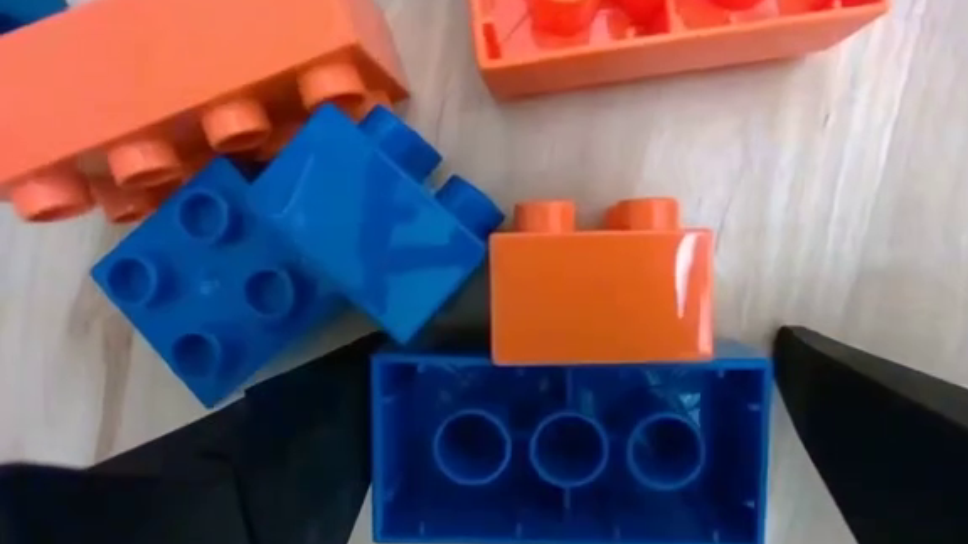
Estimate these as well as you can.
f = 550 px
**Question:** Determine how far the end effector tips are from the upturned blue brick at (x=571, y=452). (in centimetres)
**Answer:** 3.0

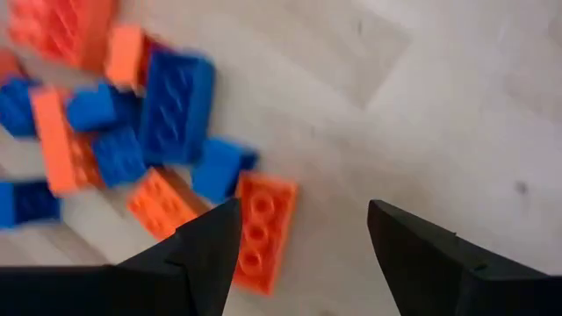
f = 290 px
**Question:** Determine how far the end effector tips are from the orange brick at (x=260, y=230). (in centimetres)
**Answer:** 5.9

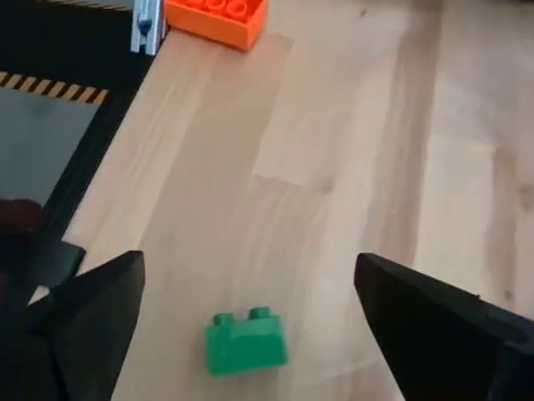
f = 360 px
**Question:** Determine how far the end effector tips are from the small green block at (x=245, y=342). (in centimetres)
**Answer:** 5.1

